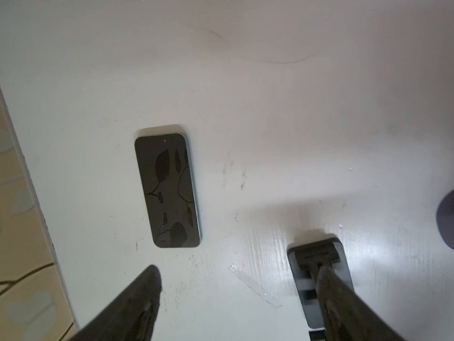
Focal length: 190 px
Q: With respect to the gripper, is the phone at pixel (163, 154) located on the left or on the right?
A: left
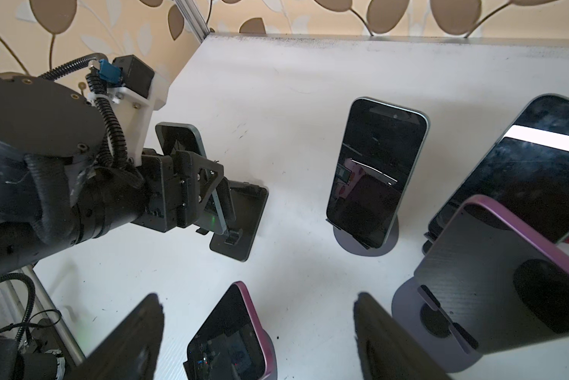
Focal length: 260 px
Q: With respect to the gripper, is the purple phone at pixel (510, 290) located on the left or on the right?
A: right
